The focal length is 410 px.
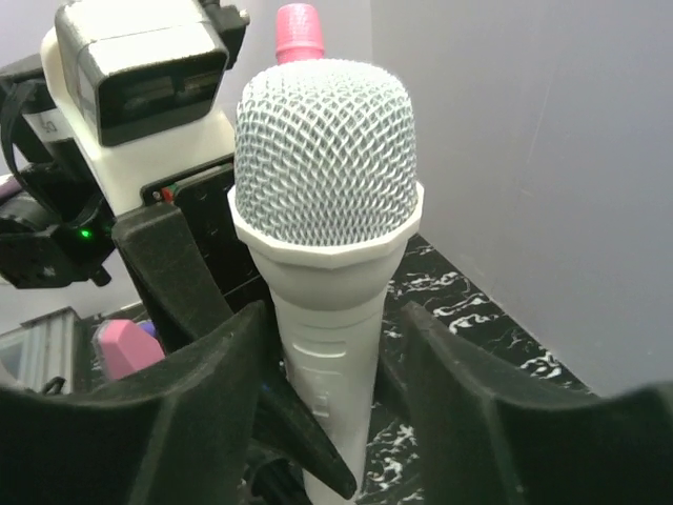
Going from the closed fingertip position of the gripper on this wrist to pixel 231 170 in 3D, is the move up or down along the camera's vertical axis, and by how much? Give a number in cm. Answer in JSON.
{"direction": "up", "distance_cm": 5.4}

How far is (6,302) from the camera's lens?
79.2 centimetres

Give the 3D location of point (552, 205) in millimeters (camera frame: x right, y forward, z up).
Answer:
(303, 575, 72)

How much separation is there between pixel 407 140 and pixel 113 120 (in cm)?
9.5

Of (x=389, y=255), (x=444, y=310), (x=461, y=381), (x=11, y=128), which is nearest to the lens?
(x=461, y=381)

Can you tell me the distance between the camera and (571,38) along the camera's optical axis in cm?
47.3

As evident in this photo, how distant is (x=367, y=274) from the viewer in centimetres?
10.4

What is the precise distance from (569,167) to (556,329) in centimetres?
26.3

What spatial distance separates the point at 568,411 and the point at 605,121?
1.771ft

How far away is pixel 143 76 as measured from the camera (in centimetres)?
11.8

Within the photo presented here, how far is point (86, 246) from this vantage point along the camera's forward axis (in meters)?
0.24

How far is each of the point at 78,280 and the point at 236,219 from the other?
0.18m

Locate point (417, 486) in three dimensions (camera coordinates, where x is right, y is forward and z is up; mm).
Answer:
(106, 538, -302)

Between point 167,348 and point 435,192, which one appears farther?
point 435,192

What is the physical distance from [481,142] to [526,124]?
9.8 centimetres

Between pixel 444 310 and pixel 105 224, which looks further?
pixel 444 310

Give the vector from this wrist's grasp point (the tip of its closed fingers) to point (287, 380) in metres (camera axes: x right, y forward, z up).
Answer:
(-0.017, 0.002, -0.026)

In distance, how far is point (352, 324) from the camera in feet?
0.40

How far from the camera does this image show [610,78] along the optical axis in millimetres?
448

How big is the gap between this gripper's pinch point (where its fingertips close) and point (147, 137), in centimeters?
9.3

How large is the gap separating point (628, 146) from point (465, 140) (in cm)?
27.4

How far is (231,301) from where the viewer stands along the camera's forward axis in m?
0.18

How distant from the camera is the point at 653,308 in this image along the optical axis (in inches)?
19.29

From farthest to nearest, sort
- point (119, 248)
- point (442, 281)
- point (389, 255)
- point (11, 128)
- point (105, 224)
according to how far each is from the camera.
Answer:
point (442, 281) → point (105, 224) → point (11, 128) → point (119, 248) → point (389, 255)

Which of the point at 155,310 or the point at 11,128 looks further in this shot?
the point at 11,128

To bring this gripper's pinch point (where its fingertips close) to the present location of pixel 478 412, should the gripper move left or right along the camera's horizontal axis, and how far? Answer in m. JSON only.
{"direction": "right", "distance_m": 0.026}

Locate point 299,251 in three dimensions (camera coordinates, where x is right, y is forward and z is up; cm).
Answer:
(-0.9, 9.6, 0.1)
